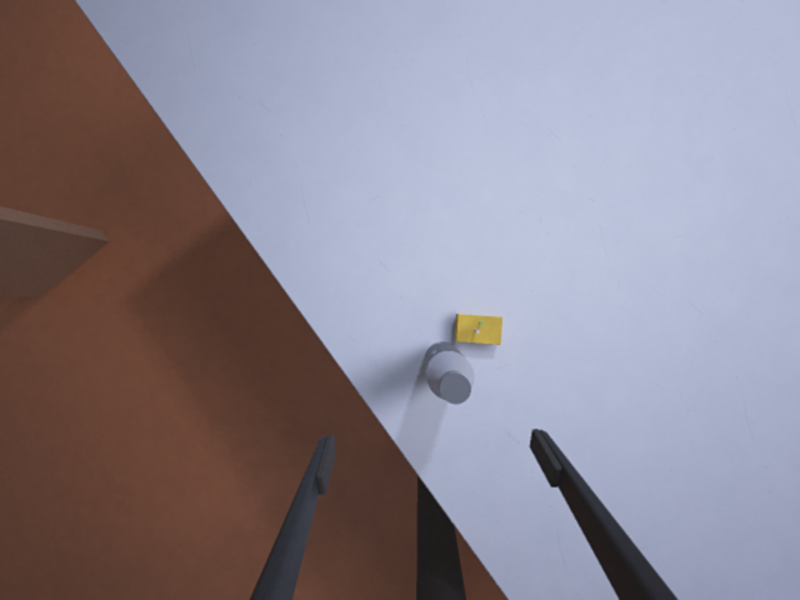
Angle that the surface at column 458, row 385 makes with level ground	0°
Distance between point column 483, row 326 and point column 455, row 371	14.4 cm
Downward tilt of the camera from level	86°
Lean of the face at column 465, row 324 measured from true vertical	90°
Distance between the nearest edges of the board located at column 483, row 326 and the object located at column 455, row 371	0.7 cm
